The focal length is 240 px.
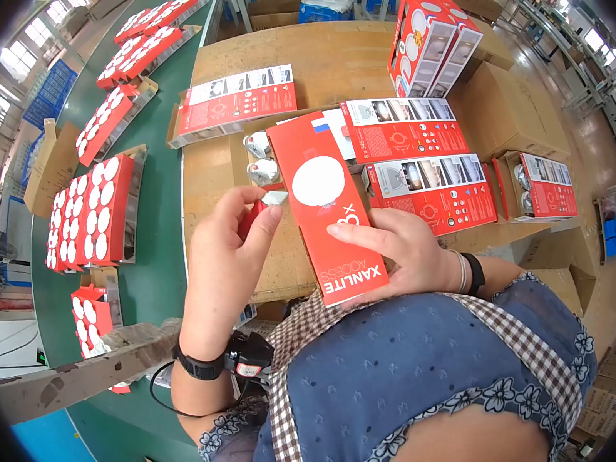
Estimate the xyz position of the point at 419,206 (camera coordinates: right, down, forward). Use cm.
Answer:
(23.7, -5.1, 46.3)

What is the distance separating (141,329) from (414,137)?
0.70 metres

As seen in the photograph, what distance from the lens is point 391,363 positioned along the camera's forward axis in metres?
0.16

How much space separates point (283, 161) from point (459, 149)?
501 mm

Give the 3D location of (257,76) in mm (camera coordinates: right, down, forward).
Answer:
(-140, -421, 537)

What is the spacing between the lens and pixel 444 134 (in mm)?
489

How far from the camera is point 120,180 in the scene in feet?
1.65

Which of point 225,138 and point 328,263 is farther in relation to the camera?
point 225,138

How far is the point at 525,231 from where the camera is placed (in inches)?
19.64

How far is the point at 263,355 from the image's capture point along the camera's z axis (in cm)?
20.2

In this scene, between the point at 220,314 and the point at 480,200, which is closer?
the point at 220,314

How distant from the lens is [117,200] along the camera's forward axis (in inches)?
19.56

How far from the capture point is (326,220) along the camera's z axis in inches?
8.19

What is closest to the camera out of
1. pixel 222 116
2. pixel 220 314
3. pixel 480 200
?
pixel 220 314

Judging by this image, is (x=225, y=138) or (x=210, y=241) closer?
(x=210, y=241)

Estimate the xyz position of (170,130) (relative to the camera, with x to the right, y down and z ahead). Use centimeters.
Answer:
(-40.0, -28.9, 55.6)

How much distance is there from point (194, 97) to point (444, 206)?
709mm

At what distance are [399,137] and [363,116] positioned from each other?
0.10m

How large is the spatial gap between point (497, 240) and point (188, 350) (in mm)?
728

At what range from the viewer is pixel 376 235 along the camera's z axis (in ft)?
0.61

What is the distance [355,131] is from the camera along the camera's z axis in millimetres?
499

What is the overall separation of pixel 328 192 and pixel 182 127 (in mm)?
524

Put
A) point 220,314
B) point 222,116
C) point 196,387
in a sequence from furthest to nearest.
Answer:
1. point 222,116
2. point 196,387
3. point 220,314
